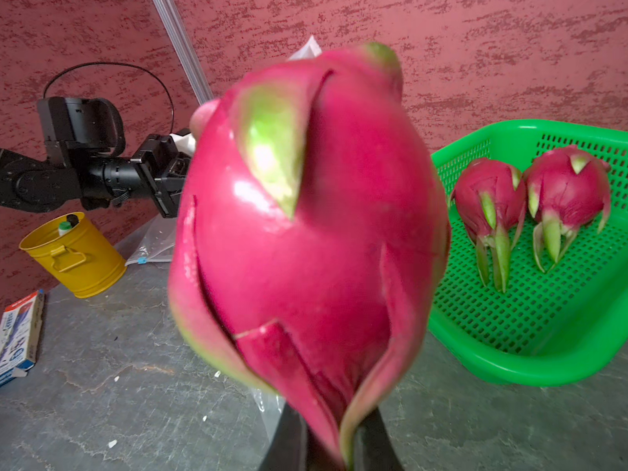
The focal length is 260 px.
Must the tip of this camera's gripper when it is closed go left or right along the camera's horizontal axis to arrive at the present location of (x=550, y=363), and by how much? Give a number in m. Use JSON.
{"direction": "right", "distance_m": 0.146}

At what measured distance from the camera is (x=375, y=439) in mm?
62

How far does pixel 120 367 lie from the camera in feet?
1.236

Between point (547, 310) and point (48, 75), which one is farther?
point (48, 75)

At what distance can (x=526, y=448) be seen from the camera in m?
0.206

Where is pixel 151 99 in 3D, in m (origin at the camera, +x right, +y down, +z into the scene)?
(-0.414, -0.327, 0.707)

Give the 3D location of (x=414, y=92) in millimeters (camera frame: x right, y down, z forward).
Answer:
(191, -252, 481)

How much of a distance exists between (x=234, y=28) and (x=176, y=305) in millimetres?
741

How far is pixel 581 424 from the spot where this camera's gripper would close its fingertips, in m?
0.260

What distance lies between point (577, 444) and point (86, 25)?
0.976m

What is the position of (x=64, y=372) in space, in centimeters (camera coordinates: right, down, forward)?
(-34.4, 17.7, 39.6)

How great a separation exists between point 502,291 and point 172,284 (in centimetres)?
34.5

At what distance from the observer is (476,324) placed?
0.931ft

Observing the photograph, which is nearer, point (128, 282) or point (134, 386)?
point (134, 386)

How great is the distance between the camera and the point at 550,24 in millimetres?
333

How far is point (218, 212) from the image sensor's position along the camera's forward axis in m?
0.061

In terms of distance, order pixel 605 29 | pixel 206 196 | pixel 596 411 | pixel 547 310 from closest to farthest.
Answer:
pixel 206 196 < pixel 596 411 < pixel 547 310 < pixel 605 29

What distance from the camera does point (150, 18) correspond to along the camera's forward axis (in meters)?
0.673

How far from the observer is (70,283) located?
0.491 meters

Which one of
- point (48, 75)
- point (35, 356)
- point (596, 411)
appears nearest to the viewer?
point (596, 411)

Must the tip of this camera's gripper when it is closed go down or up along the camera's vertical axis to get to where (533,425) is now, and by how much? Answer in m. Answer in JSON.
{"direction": "down", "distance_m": 0.102}

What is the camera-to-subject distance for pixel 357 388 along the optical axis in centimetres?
6.5

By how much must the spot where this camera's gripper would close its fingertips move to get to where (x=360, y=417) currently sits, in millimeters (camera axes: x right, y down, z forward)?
(3, -8, -32)

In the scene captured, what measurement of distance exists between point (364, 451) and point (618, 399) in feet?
1.000

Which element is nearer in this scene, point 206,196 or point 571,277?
point 206,196

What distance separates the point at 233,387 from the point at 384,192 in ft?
1.065
